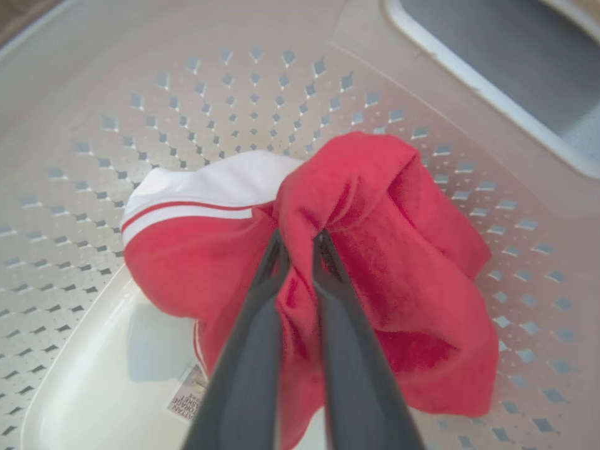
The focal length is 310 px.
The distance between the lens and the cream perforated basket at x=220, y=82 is 127 mm.
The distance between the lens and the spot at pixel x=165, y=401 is 198 mm.
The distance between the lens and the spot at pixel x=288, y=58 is 116 mm.
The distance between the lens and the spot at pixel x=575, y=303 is 115 mm.
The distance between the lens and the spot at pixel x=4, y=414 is 155 mm.
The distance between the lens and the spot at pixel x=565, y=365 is 117 mm.
